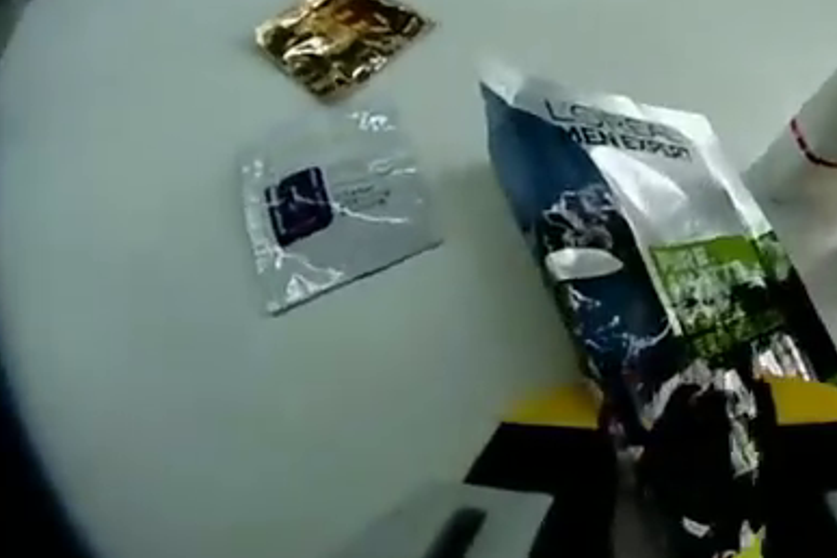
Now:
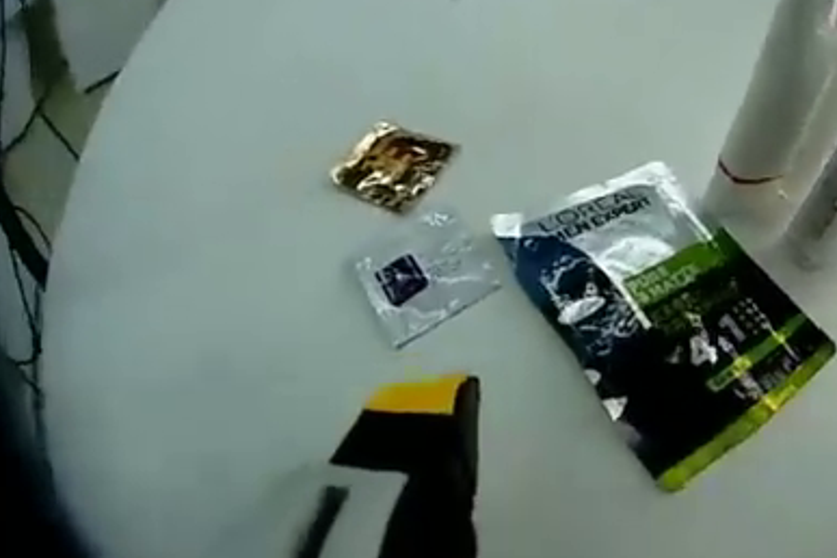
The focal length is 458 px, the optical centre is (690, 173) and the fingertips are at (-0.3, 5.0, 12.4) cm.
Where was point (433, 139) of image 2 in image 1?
[404, 8]
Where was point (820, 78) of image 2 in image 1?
out of view
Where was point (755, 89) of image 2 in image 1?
out of view
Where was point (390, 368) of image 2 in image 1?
[257, 343]
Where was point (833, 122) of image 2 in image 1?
out of view
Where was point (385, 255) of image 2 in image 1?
[286, 162]
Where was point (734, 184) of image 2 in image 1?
[806, 162]
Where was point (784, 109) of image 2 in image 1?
out of view
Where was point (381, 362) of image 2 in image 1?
[247, 330]
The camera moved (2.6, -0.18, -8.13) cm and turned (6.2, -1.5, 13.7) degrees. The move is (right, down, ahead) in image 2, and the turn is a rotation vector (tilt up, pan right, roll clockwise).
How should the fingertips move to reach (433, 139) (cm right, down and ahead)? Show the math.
Match in image 1: (404, 8)
Lens distortion: too large to triangulate
Estimated depth ≈ 26.0 cm
Right of the camera ≈ -16.5 cm
Down from the camera ≈ -2.2 cm
From the fingertips = (right, down, depth) − fingertips = (-16.5, -2.2, 26.0) − (-0.3, 5.0, 12.4) = (-16.2, -7.2, 13.6) cm
Is that point where the fingertips would close? no
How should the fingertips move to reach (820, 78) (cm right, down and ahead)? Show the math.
Match in image 1: out of view, so can't triangulate
Estimated depth ≈ 22.0 cm
Right of the camera ≈ 6.5 cm
Down from the camera ≈ -4.8 cm
From the fingertips = (right, down, depth) − fingertips = (6.5, -4.8, 22.0) − (-0.3, 5.0, 12.4) = (6.8, -9.8, 9.6) cm
Is that point where the fingertips would close? no
